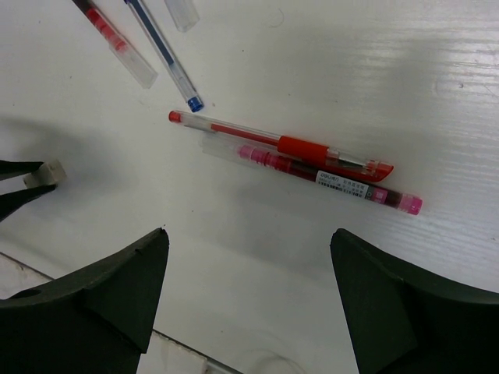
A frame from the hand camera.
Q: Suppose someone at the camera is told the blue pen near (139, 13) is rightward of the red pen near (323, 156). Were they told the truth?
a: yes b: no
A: b
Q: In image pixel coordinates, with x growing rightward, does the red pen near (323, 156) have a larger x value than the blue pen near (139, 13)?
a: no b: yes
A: b
